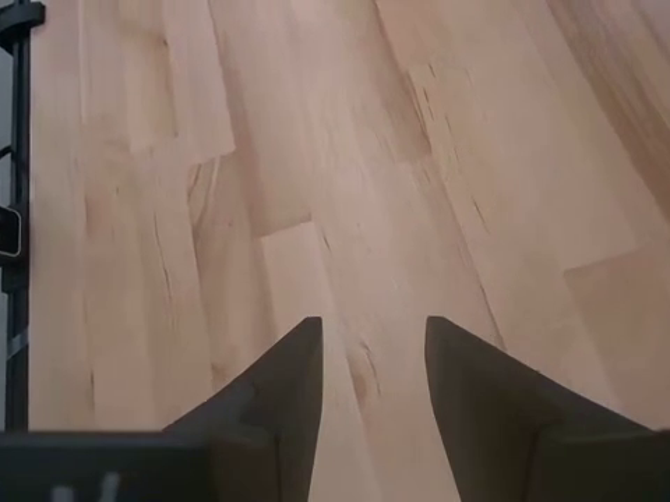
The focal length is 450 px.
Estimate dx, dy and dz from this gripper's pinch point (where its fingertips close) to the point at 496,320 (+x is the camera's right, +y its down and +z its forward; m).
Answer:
(0.086, 0.022, 0.161)

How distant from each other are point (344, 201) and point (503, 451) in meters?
0.259

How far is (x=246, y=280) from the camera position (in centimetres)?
31.8

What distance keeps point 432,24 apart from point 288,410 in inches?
13.92

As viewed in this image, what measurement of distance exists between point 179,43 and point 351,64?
167mm

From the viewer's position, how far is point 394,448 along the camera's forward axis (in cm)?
26.2

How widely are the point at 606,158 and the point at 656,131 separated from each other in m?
0.034

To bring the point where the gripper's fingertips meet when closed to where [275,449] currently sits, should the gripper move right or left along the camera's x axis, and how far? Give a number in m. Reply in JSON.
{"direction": "left", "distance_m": 0.018}

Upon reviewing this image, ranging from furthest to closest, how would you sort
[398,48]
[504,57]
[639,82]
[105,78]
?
[105,78] → [398,48] → [504,57] → [639,82]

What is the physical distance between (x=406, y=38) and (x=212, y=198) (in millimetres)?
193

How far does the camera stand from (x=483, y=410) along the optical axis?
7.4 cm

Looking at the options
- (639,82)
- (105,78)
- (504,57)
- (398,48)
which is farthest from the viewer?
(105,78)

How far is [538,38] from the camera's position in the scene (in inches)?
12.65

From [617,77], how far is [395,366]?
0.785 ft

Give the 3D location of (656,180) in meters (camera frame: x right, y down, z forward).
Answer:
(0.194, -0.043, 0.272)

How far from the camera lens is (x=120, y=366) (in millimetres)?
322

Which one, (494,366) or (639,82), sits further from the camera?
(639,82)

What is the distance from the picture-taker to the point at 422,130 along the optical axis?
1.052 ft

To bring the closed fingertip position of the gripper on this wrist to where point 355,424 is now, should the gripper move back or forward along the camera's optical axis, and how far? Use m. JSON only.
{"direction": "forward", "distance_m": 0.162}

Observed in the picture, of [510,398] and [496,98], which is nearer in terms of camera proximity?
[510,398]

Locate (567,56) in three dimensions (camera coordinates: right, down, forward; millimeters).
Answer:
(160, -134, 312)

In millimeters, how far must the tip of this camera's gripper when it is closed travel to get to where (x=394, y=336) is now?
178

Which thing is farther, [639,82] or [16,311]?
[16,311]

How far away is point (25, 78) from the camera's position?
1.460 ft

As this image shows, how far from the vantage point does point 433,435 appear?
0.259 metres

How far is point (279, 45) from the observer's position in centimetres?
37.7

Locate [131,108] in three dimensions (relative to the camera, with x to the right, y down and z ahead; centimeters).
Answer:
(-17.8, -12.6, 39.7)
